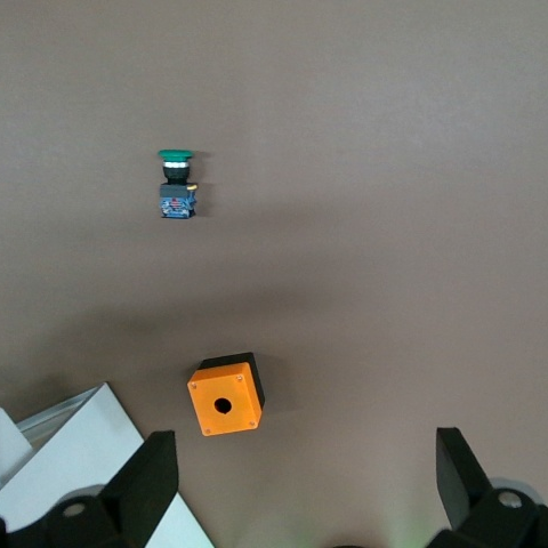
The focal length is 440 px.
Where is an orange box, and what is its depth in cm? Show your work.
Pixel: (225, 388)
Opposite edges: (220, 358), (233, 432)
Size in the image = √((233 − 220)² + (432 − 358)²) = 75 px
True size ≈ 9.6 cm
Distance from the camera = focal length × true size ÷ size in the image = 440 × 9.6 ÷ 75 = 56.3 cm
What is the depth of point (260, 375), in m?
0.604
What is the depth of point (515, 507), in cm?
10.0
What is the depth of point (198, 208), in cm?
54.5
